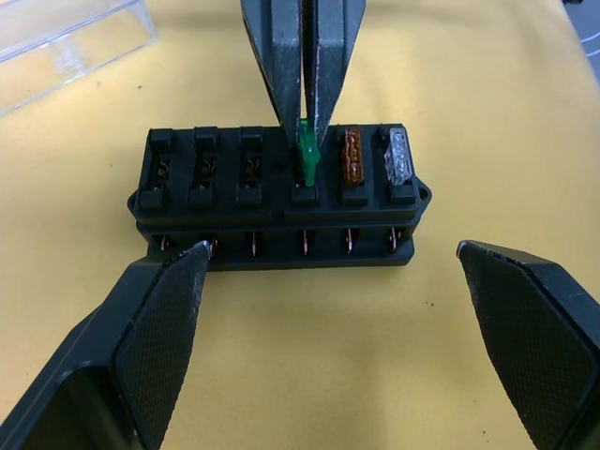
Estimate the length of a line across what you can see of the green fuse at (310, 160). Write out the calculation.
True span ≈ 2.0 cm
Opposite edges: (305, 119), (314, 184)
Span in the image = √((314 − 305)² + (184 − 119)²) = 66 px
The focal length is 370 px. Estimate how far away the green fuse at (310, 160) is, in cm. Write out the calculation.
Depth = focal length × true span ÷ span in the image = 370 × 2.0 ÷ 66 = 11.2 cm
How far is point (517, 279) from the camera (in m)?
0.075
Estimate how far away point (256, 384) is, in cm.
11.7
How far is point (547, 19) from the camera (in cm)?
20.6
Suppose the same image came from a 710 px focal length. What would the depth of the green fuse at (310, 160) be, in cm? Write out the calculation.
Depth = focal length × true span ÷ span in the image = 710 × 2.0 ÷ 66 = 21.5 cm
